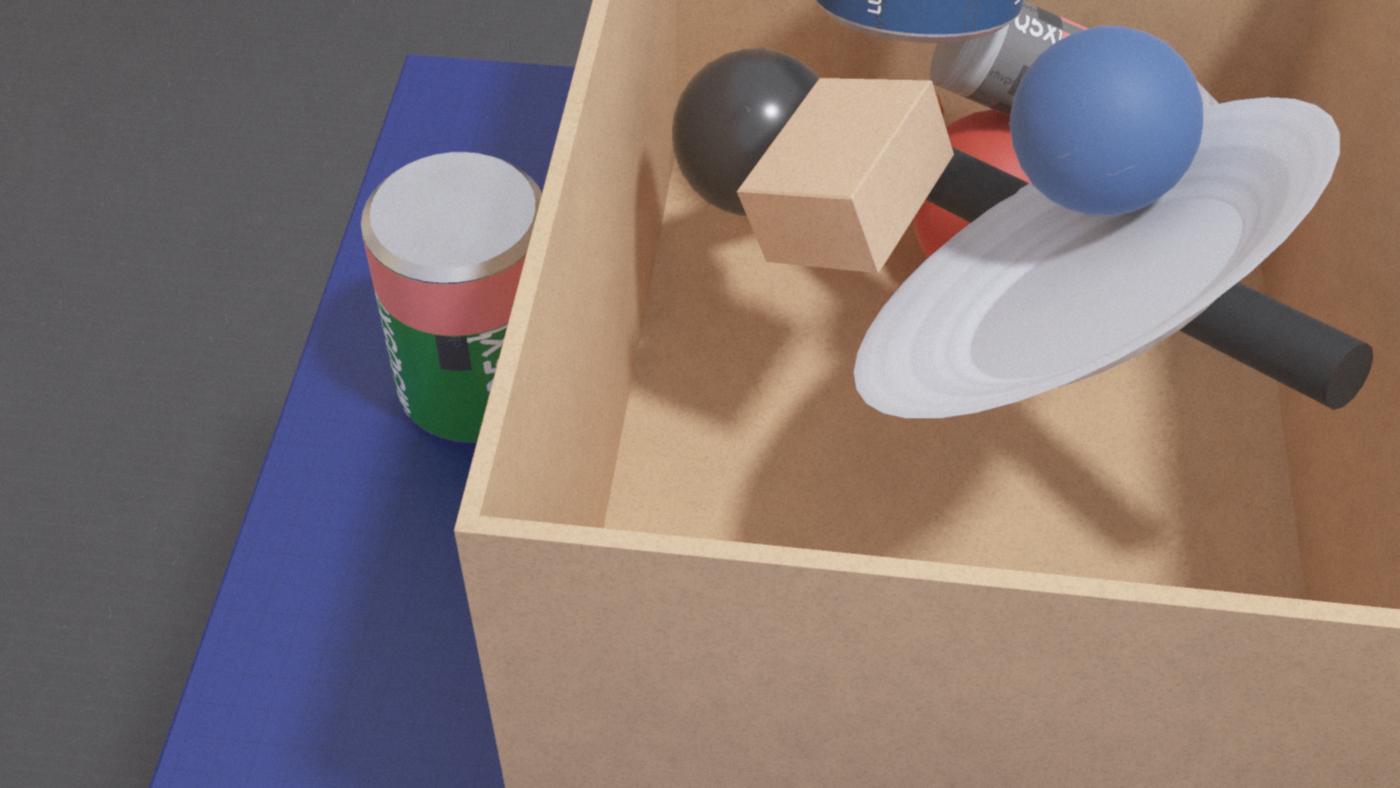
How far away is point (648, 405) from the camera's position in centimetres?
72.5

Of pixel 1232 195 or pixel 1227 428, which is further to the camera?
pixel 1227 428

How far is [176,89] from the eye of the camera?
1.808m

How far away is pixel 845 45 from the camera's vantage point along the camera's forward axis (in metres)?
0.775

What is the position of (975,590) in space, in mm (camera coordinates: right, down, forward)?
(70, 50, 411)

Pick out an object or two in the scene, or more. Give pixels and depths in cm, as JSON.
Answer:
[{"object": "box", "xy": [847, 173], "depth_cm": 56.7}]

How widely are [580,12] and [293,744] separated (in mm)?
1401

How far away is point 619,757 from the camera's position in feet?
1.663

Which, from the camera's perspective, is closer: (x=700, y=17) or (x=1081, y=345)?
(x=1081, y=345)

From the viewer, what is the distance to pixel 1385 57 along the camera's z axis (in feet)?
2.058

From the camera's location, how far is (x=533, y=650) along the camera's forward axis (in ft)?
1.515

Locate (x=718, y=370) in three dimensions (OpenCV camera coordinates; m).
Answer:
(0.008, -0.011, 0.738)

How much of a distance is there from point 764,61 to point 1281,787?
321 mm

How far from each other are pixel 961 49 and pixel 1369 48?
161mm

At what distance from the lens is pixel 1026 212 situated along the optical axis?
2.056ft

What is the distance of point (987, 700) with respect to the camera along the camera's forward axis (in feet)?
1.486

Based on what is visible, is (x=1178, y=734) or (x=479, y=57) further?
(x=479, y=57)

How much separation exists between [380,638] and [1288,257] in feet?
1.421
